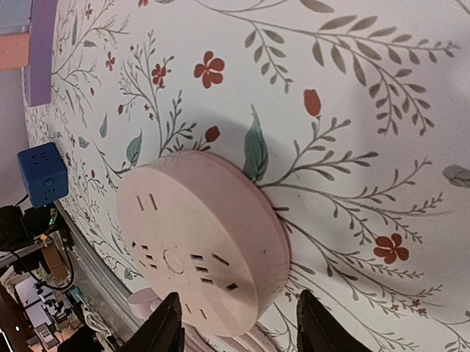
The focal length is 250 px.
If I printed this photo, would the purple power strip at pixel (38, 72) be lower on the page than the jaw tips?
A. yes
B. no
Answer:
B. no
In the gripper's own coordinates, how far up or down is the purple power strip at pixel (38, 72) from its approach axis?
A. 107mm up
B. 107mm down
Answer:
A. 107mm up
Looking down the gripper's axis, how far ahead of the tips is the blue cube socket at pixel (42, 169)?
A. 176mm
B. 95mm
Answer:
A. 176mm
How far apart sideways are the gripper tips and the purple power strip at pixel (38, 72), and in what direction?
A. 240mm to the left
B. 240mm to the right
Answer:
A. 240mm to the left
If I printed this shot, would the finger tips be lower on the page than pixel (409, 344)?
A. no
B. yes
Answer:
A. no
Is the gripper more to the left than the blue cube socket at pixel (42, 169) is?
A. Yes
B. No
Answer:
B. No
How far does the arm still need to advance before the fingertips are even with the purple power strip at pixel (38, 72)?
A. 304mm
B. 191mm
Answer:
B. 191mm
